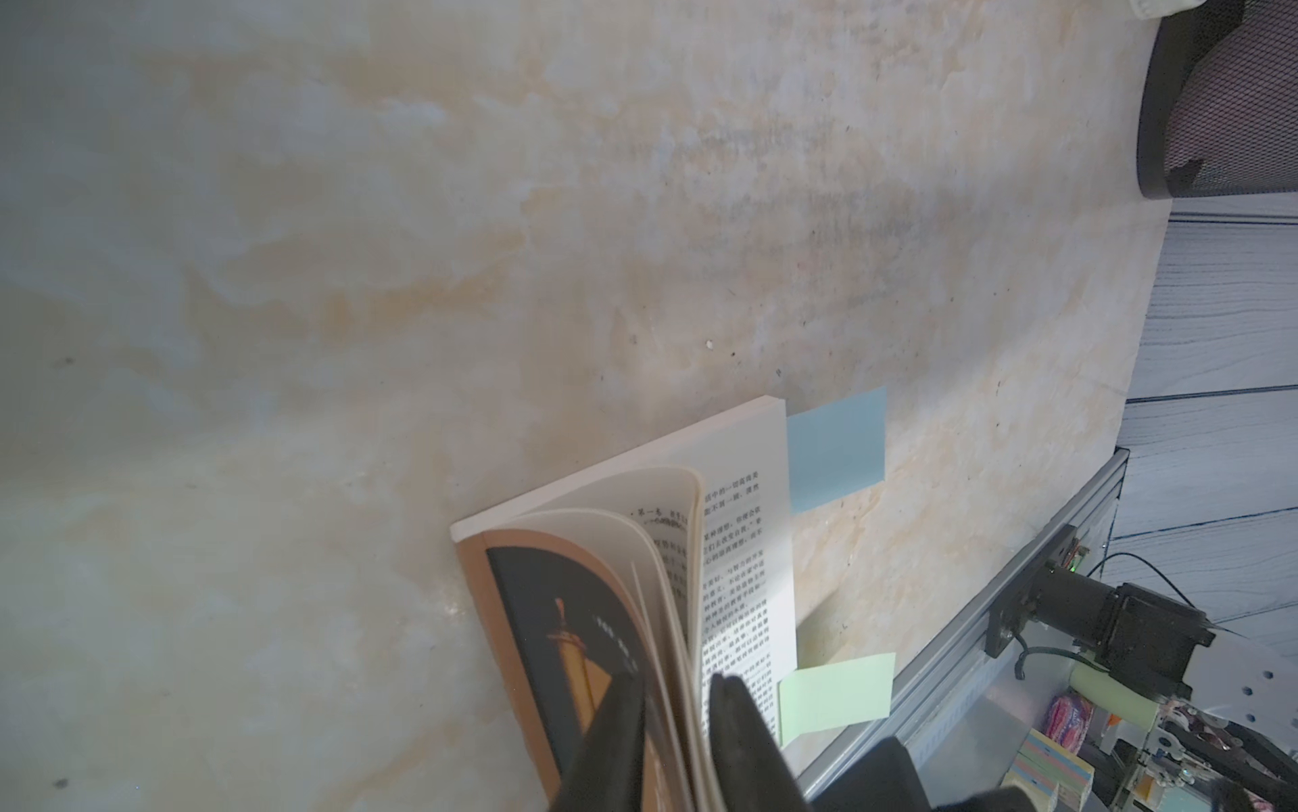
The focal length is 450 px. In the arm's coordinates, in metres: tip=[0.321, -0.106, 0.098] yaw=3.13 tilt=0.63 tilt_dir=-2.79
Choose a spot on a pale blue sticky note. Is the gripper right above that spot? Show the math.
Pale blue sticky note: pixel (835, 435)
Spot straight below the gripper: (659, 677)
Offset right in the image ≈ 0.174 m
Offset up in the image ≈ 0.000 m
Image right, in the arm's axes = (cos(yaw), sin(yaw)) = (cos(3.13), sin(3.13)) = (-1.000, 0.012)
Image up, in the arm's axes = (-sin(yaw), cos(yaw)) = (-0.012, -1.000)
Move = offset right * image right + offset up * image up = 0.174 * (-1.000, 0.012) + 0.000 * (-0.012, -1.000) = (-0.174, 0.002) m
Goal = tip + move = (0.321, -0.106) + (-0.174, 0.002) = (0.147, -0.104) m
Length of the move = sqrt((-0.174)^2 + 0.002^2) = 0.174 m
Lined up (within 0.02 m)? 0.174 >= 0.02, so no
